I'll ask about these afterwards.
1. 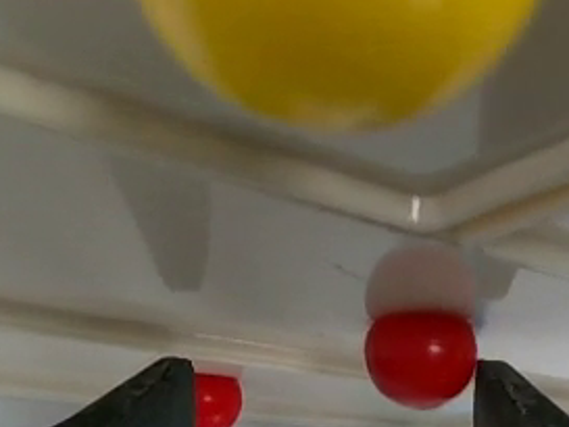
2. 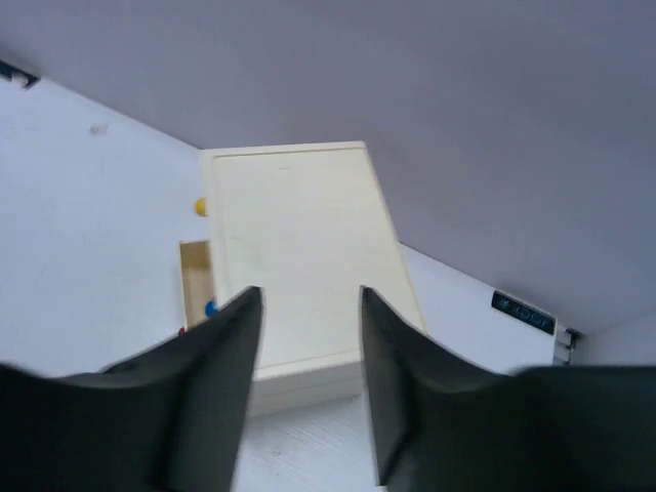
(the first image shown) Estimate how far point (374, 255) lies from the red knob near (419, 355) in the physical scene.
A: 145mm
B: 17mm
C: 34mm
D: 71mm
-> C: 34mm
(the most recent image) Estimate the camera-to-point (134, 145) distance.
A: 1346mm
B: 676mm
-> B: 676mm
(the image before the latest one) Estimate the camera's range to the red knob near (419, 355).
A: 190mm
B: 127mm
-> B: 127mm
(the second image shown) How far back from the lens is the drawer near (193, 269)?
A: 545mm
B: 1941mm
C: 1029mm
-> A: 545mm
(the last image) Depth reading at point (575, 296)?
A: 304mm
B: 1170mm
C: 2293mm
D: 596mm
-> D: 596mm
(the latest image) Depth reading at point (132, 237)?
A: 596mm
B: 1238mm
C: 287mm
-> A: 596mm
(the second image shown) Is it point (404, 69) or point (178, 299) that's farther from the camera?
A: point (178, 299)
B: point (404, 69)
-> A: point (178, 299)
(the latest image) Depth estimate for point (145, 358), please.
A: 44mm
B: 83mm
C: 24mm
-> B: 83mm
